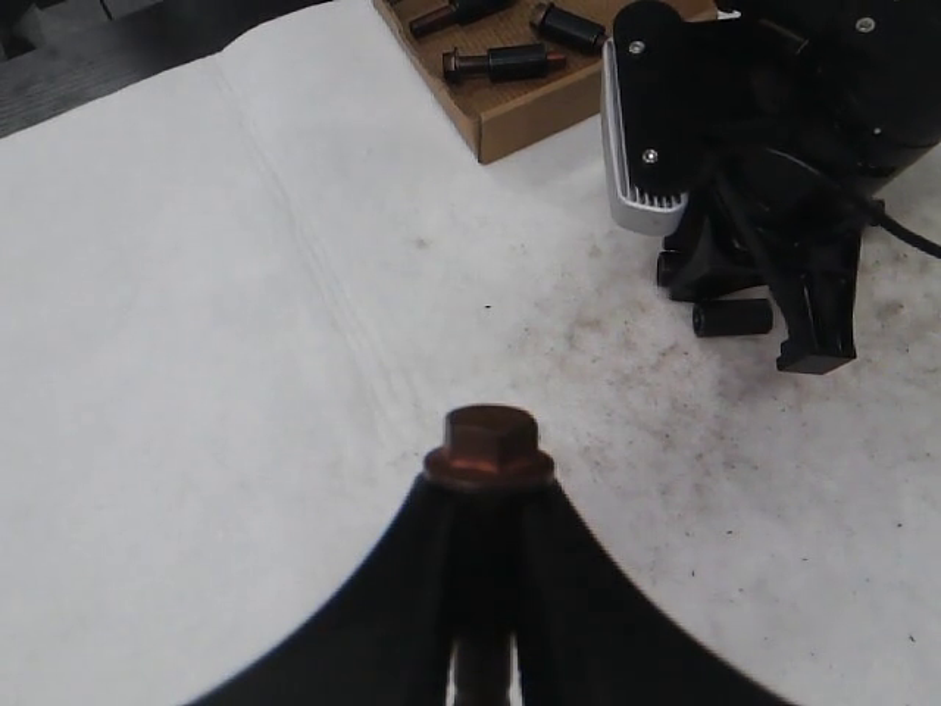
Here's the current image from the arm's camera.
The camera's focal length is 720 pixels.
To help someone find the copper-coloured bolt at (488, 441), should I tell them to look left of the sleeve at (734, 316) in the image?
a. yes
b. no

a.

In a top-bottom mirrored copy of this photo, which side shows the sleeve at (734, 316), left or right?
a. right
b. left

a.

